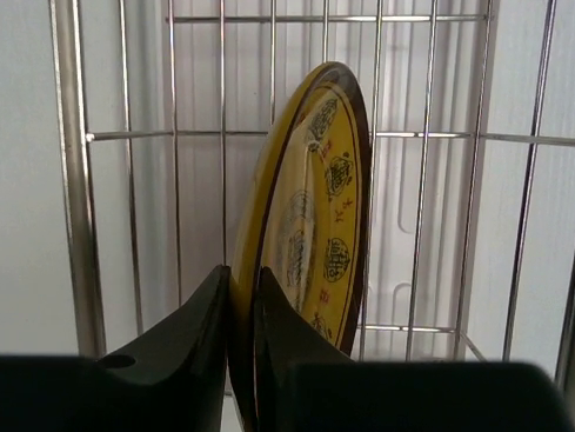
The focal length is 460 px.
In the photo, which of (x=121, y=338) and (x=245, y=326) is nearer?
(x=245, y=326)

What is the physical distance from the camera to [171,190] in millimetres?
294

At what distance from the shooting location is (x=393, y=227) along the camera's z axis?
284mm

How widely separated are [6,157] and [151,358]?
28.3 centimetres

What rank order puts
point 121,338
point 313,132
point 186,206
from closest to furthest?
point 313,132, point 186,206, point 121,338

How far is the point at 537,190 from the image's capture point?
0.287 meters

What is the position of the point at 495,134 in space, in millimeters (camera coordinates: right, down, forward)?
(120, -47, 272)

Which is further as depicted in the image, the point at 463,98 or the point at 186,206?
the point at 186,206

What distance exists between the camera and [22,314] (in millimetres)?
317

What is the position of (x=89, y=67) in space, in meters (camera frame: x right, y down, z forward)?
(-0.124, -0.093, 0.284)

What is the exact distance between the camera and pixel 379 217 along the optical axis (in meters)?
0.283

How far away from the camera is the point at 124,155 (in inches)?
11.53

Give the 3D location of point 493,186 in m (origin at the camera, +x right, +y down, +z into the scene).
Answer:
(0.125, -0.018, 0.286)

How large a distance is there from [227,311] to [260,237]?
22 mm

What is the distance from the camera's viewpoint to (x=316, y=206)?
0.688 feet

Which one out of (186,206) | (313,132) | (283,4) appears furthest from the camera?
(186,206)

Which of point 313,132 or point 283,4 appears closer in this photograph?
point 313,132

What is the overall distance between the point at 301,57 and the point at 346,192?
0.323 ft

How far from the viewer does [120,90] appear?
0.285 metres

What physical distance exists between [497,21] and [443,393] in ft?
0.938

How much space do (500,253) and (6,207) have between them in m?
0.327

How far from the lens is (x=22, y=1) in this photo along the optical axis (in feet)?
0.910

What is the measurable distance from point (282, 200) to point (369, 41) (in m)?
0.137
